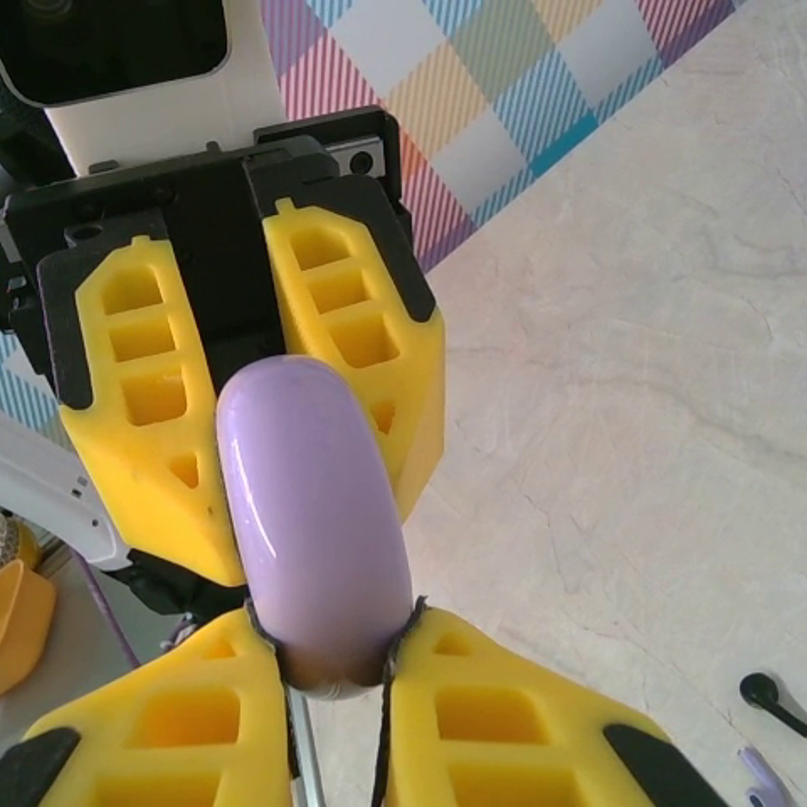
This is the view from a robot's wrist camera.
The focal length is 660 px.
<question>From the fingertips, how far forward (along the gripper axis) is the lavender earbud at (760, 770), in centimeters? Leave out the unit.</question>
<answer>13.2</answer>
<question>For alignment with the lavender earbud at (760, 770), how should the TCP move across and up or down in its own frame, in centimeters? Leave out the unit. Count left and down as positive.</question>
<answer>(-20.1, 21.6)</answer>
